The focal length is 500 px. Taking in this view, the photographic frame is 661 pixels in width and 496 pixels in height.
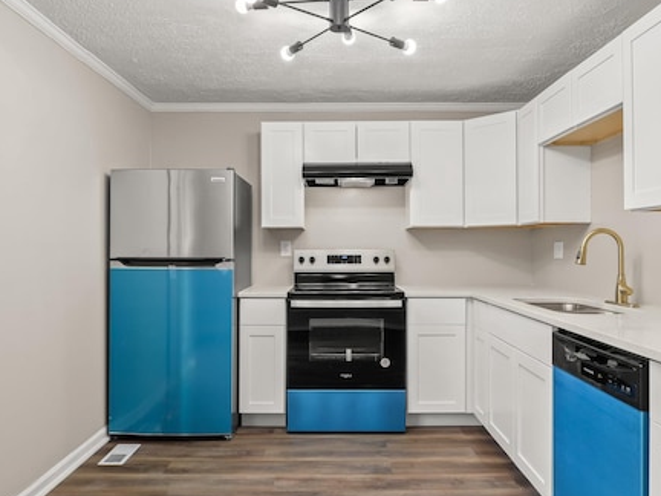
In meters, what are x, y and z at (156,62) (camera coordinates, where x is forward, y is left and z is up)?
(3.02, 1.06, 1.13)

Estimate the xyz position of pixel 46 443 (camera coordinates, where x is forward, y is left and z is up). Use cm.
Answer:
(245, 140, -96)

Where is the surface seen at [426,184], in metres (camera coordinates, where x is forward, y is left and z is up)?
(3.64, -0.69, 0.46)

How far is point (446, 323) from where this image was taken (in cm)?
331

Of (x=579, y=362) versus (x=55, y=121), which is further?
(x=55, y=121)

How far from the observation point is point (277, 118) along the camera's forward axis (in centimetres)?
396

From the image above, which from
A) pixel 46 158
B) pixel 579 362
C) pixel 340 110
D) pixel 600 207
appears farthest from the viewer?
pixel 340 110

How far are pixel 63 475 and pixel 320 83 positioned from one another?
9.14 ft

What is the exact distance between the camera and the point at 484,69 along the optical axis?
318 centimetres

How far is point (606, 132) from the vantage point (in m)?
2.79

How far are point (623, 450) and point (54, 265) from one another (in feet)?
8.41

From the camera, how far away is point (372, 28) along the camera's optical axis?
255cm

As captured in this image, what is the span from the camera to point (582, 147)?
10.2 feet

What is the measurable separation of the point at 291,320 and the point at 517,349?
139cm

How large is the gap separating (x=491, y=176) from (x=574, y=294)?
95cm

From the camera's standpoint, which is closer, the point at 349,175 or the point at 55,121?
the point at 55,121

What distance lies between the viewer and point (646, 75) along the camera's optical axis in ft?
6.54

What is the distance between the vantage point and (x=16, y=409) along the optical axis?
2228mm

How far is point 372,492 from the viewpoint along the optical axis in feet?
8.07

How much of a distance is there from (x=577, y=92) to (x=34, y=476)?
3.27 meters

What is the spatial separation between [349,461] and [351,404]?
451 mm

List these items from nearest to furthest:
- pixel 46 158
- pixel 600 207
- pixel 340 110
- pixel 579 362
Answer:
pixel 579 362, pixel 46 158, pixel 600 207, pixel 340 110
